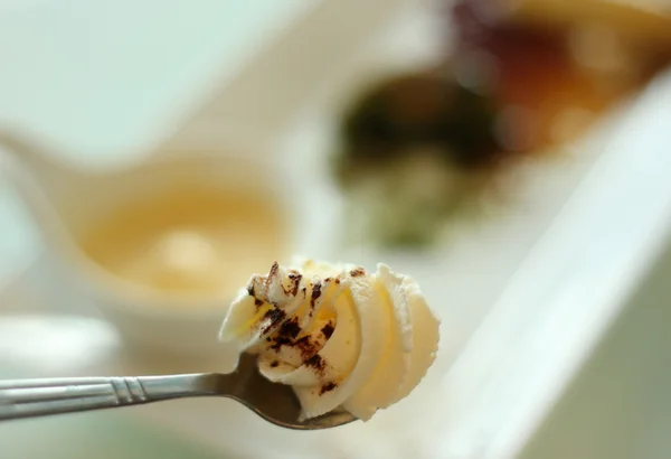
In this image, is the dessert portion narrower than 0.058m?
Answer: Yes.
I'd like to know which is nearer the camera: the yellow sauce or the dessert portion. Answer in a sentence.
Answer: Between the yellow sauce and the dessert portion, the one that comes first in depth is the dessert portion.
Please, the length of the yellow sauce? Measure in m. Answer in a sentence.
Answer: End to end, the yellow sauce spans about 0.056m.
